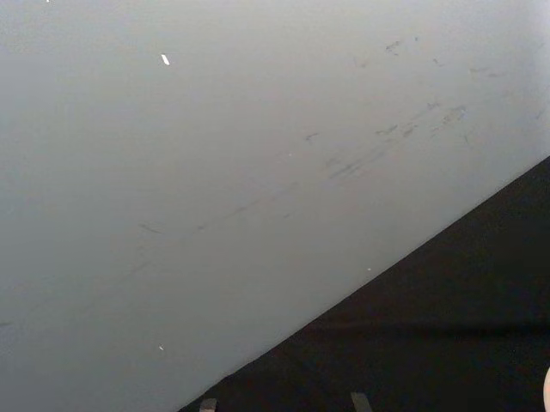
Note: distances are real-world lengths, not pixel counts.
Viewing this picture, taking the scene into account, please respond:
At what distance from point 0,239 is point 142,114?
0.567ft

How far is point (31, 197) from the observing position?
31.1 cm

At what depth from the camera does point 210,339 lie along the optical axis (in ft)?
1.295

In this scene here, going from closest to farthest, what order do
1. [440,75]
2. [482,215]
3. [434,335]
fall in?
[434,335] < [482,215] < [440,75]

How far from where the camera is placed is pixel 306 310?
0.360 meters

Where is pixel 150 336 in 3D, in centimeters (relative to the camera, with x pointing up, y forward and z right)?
(-15.0, 37.3, -13.9)

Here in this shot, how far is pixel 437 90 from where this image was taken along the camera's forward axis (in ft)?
1.461

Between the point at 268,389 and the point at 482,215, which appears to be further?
the point at 482,215

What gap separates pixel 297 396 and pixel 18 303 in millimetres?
278

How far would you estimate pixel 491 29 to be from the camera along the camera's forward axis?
45.7 centimetres

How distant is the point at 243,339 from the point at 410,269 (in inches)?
7.53

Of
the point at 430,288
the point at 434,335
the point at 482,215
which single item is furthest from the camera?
the point at 482,215

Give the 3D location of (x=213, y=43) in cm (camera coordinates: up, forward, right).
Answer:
(15.9, 34.0, -6.3)

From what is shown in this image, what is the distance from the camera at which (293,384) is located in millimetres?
291

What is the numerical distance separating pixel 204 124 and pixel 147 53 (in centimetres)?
8.4

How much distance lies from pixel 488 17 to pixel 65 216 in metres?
0.569

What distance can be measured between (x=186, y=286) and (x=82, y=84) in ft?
0.745

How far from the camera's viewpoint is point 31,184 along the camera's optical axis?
12.16 inches

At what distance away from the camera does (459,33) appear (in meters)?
0.440

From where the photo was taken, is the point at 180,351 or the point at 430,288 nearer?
the point at 430,288

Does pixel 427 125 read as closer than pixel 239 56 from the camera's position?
No

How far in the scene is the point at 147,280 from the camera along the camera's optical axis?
361 mm

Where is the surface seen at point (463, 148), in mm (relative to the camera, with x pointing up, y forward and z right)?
(75, 477, 266)
